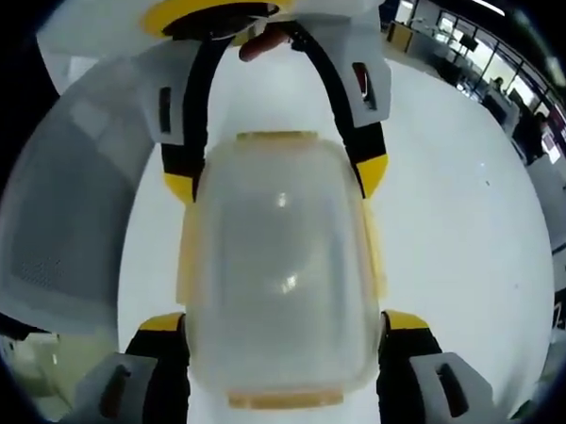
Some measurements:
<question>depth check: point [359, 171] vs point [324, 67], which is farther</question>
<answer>Point [359, 171]</answer>
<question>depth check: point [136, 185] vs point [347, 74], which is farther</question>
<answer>Point [136, 185]</answer>
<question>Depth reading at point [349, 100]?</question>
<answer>Roughly 76 millimetres</answer>
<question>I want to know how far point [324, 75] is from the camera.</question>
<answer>Roughly 73 millimetres</answer>
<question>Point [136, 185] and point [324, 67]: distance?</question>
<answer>Roughly 280 millimetres</answer>
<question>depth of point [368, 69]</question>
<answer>Roughly 62 millimetres</answer>
